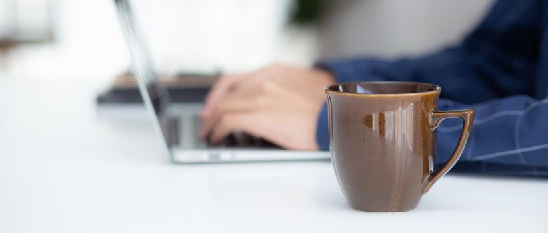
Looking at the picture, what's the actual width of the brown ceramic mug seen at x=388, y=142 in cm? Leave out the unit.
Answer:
9.8
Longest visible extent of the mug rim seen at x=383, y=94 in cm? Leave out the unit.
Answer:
8.9
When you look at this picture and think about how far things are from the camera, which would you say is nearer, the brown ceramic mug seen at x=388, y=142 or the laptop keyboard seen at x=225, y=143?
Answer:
brown ceramic mug
